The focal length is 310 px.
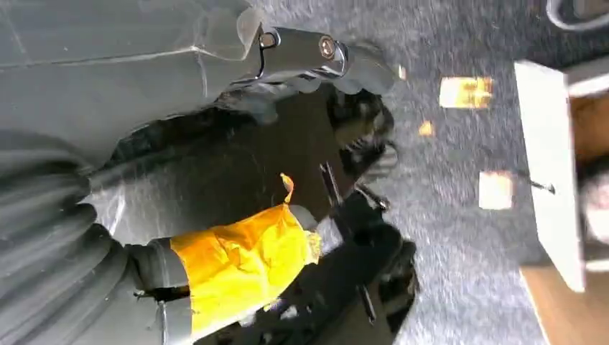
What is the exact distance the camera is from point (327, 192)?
0.187 m

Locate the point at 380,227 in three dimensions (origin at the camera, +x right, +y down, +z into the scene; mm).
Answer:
(63, 46, 285)

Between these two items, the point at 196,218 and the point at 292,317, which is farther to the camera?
the point at 292,317

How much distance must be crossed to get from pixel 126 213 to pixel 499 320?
57.6cm

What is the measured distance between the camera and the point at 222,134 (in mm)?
143

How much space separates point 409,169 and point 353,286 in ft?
0.919

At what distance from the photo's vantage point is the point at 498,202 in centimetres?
44.6

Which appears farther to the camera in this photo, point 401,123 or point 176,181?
point 401,123

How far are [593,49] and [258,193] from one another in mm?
426

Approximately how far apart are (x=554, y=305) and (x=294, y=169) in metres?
0.422

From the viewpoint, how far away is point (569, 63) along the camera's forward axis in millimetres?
360

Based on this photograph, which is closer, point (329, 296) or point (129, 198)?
point (129, 198)

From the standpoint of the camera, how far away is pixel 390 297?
245 mm

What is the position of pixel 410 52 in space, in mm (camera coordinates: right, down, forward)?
(127, -161, 396)

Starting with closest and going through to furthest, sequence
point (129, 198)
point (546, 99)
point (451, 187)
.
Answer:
1. point (129, 198)
2. point (546, 99)
3. point (451, 187)

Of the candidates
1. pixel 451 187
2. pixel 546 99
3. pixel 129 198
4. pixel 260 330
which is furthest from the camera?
pixel 451 187

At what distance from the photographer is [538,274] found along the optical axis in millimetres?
440

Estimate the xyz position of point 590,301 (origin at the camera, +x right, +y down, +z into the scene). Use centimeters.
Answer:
(34.5, 15.3, 38.0)

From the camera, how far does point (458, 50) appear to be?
0.382 m

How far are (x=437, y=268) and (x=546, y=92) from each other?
310mm

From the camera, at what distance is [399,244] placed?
262 millimetres

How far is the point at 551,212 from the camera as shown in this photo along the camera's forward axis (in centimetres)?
37.9

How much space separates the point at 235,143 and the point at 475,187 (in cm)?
40.9
